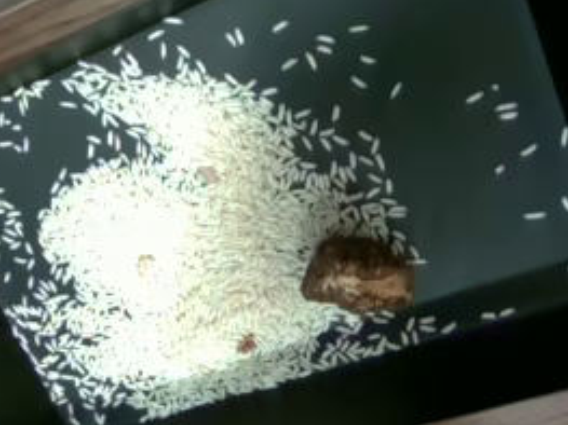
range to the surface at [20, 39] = 27.2 cm
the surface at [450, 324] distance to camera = 31.0 cm
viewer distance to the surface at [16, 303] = 31.0 cm
